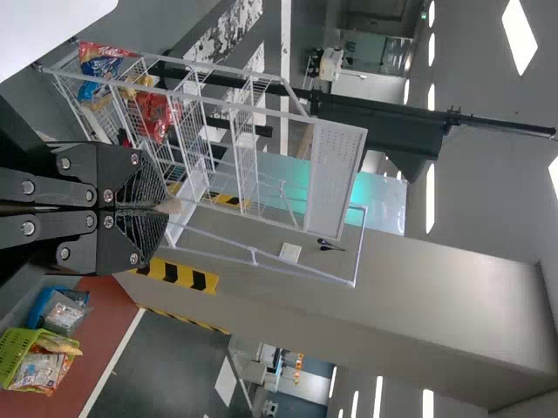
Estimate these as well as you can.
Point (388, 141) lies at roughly 76.3 in from the camera.
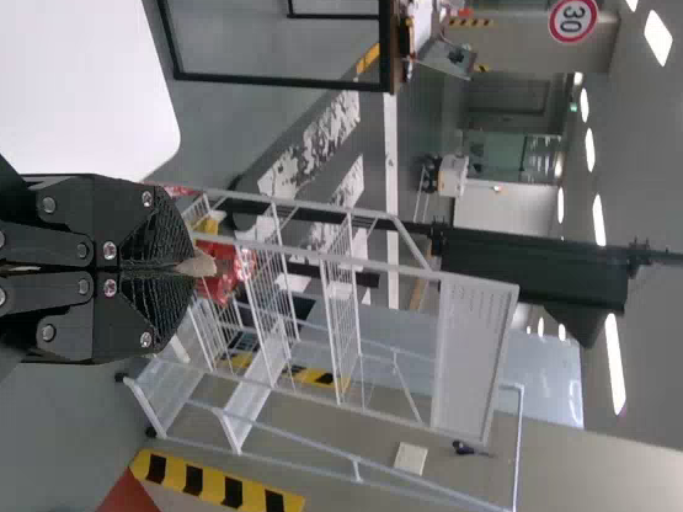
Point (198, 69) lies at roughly 85.5 in from the camera.
